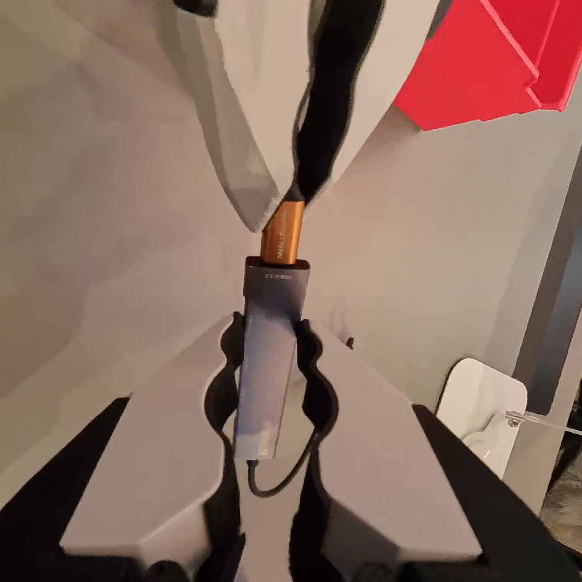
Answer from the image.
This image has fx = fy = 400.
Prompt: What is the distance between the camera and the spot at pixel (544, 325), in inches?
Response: 20 inches

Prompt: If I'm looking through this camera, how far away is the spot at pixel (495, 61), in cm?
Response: 27 centimeters

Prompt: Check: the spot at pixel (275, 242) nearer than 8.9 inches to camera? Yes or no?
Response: yes

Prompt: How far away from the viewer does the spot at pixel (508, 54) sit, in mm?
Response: 259 millimeters

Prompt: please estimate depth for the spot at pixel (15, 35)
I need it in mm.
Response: 207 millimeters

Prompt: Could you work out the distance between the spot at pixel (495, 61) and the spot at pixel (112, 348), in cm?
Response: 28 centimeters

